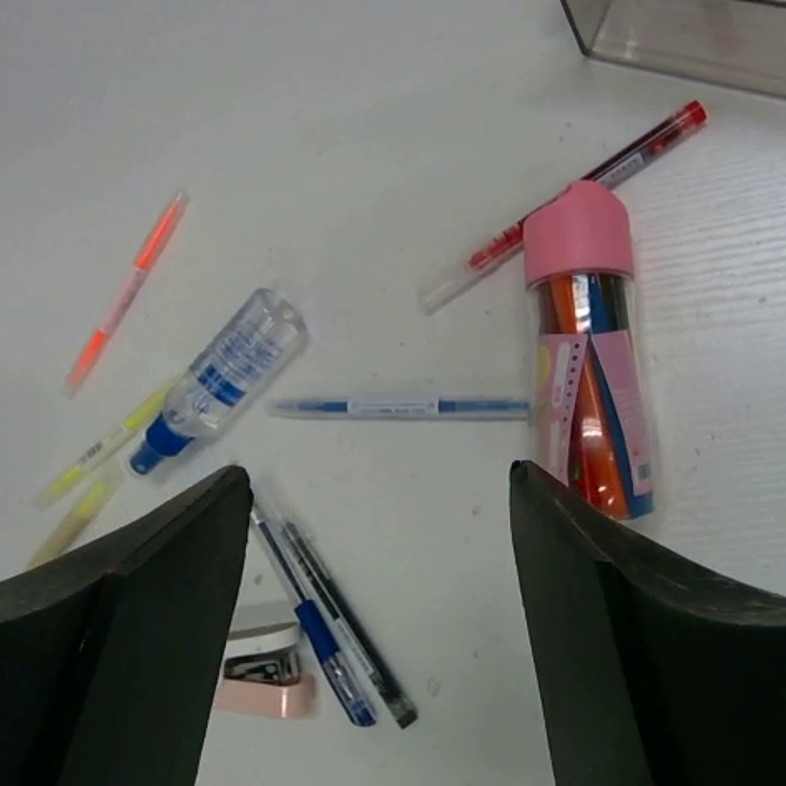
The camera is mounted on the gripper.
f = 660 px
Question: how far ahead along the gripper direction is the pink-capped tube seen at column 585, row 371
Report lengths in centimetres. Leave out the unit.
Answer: 7.7

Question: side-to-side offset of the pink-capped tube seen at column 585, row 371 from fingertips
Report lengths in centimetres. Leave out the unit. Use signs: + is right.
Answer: 7.2

